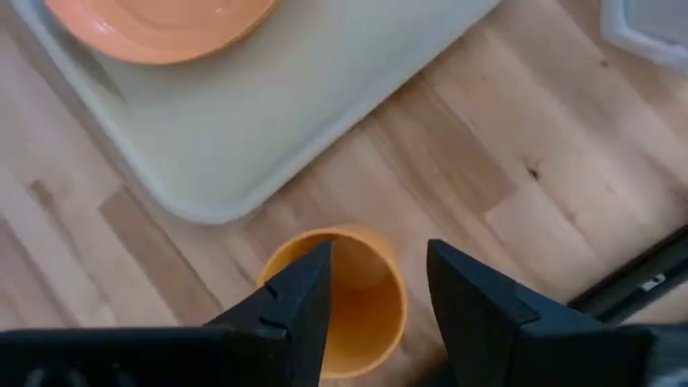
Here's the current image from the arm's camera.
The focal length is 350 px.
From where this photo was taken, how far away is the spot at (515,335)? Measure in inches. 2.4 in.
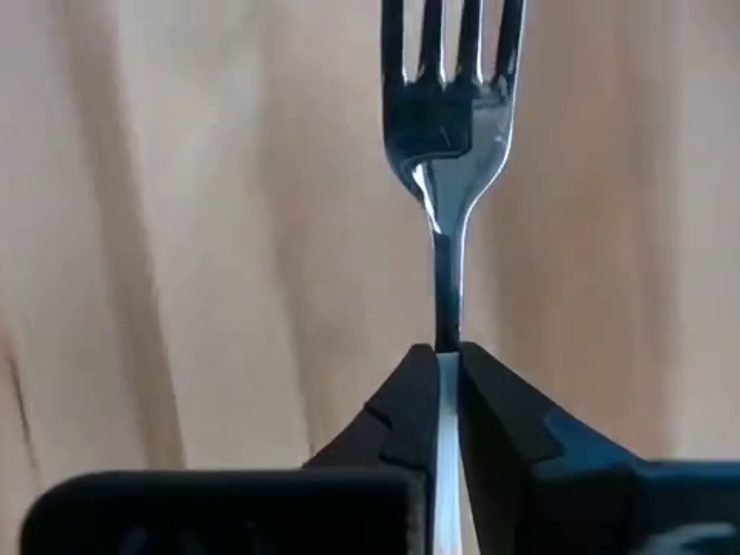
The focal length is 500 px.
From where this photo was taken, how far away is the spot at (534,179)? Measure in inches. 4.7 in.
